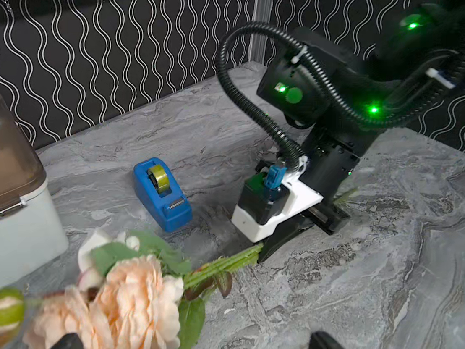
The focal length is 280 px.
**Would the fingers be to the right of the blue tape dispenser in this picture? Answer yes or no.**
yes

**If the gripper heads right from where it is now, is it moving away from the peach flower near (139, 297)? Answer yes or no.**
yes

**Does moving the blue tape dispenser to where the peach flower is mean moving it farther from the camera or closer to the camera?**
closer

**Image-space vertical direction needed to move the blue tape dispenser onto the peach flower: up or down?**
down

